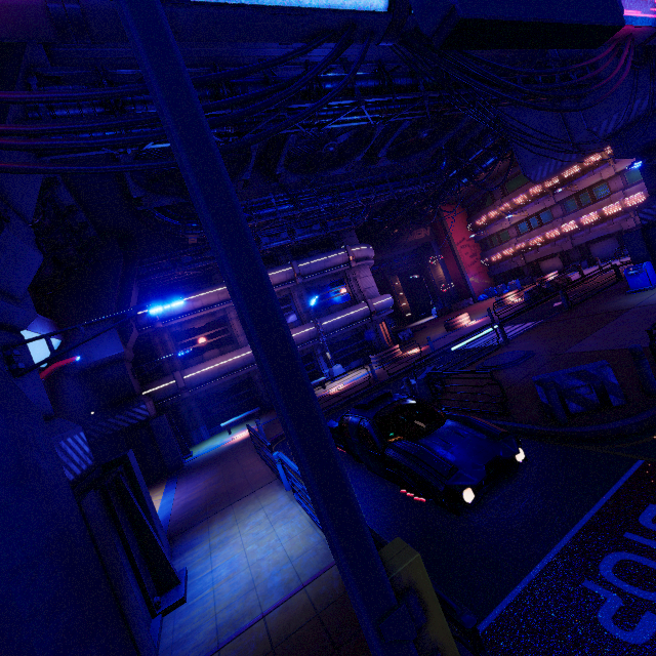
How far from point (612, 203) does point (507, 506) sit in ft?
113

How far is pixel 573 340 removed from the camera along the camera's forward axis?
12164 mm

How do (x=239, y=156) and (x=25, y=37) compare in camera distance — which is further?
(x=239, y=156)

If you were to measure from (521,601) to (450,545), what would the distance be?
133 centimetres

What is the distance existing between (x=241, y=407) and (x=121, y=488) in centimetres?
1663

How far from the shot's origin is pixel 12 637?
3.19 metres

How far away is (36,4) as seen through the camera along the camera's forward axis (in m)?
3.66

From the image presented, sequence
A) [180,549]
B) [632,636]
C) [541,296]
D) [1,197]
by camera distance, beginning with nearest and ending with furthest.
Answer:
[632,636]
[1,197]
[180,549]
[541,296]

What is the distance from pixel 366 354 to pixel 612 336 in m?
17.3

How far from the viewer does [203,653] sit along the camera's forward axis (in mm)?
4836

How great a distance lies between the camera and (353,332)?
26625 millimetres

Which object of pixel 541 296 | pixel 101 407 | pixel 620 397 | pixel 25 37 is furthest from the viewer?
pixel 541 296

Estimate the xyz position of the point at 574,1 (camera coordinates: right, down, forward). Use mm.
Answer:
(2332, -3089, 3104)

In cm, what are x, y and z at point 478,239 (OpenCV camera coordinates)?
(1874, -1107, 4094)

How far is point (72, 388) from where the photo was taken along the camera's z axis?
17594 millimetres

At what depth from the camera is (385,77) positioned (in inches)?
391

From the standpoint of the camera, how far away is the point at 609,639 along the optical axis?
332 cm

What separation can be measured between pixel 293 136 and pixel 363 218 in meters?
12.1

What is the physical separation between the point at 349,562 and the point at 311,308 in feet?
74.8

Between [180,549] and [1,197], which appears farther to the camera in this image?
[180,549]

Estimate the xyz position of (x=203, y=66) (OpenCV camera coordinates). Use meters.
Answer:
(-2.96, -6.22, 7.79)

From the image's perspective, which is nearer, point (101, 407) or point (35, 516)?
point (35, 516)

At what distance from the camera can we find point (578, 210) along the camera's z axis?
30.8 meters
